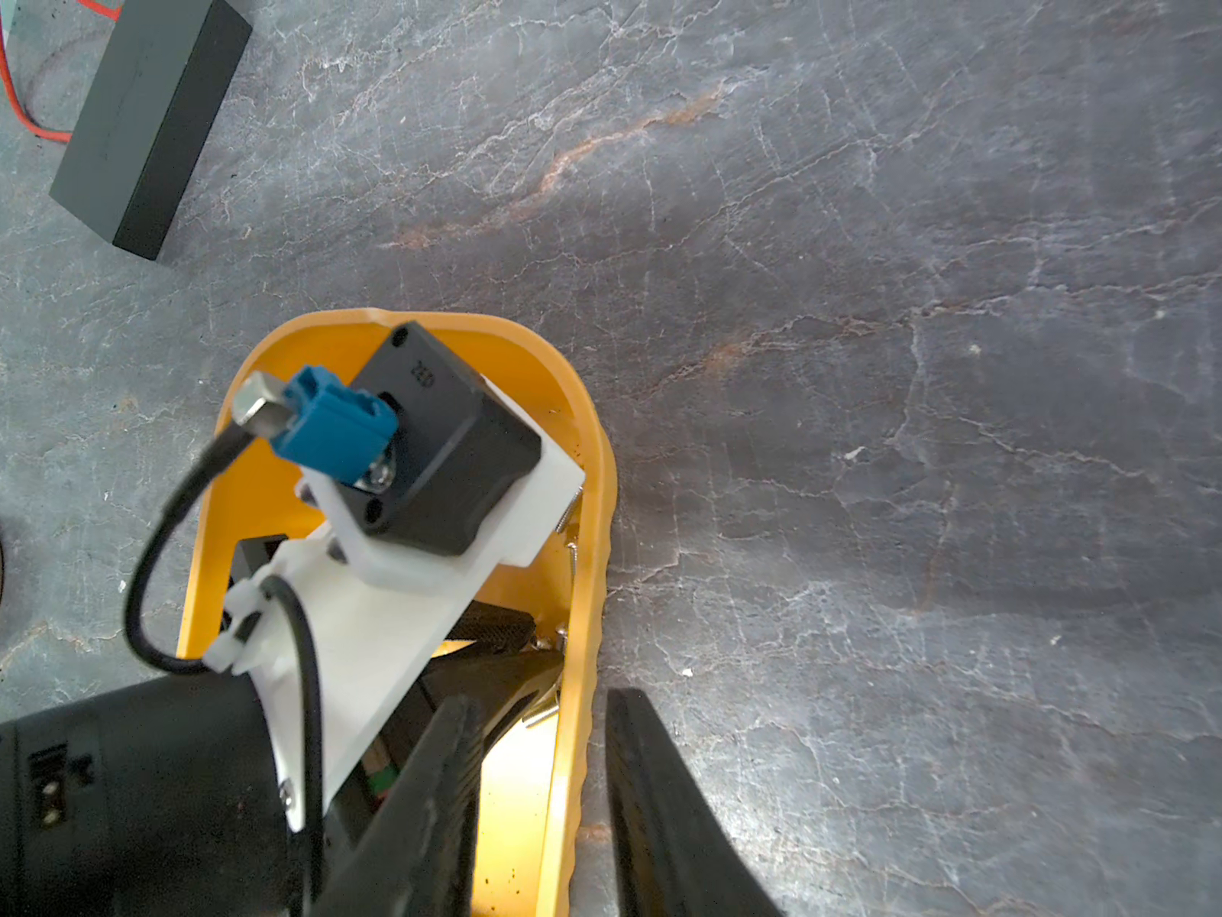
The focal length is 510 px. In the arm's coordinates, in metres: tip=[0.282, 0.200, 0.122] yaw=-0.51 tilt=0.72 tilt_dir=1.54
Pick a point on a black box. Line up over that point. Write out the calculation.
Black box: pixel (147, 119)
Where the gripper would land: (658, 634)
Offset right in the image ≈ -0.312 m
Offset up in the image ≈ 0.281 m
Image right, in the arm's axes = (cos(yaw), sin(yaw)) = (cos(-0.51), sin(-0.51)) = (0.873, -0.488)
Image up, in the arm's axes = (-sin(yaw), cos(yaw)) = (0.488, 0.873)
Move = offset right * image right + offset up * image up = -0.312 * (0.873, -0.488) + 0.281 * (0.488, 0.873) = (-0.135, 0.398) m
Target = tip + move = (0.282, 0.200) + (-0.135, 0.398) = (0.147, 0.598) m
Distance to move = sqrt((-0.135)^2 + 0.398^2) = 0.420 m
Lined up already (within 0.02 m)? 0.420 >= 0.02, so no
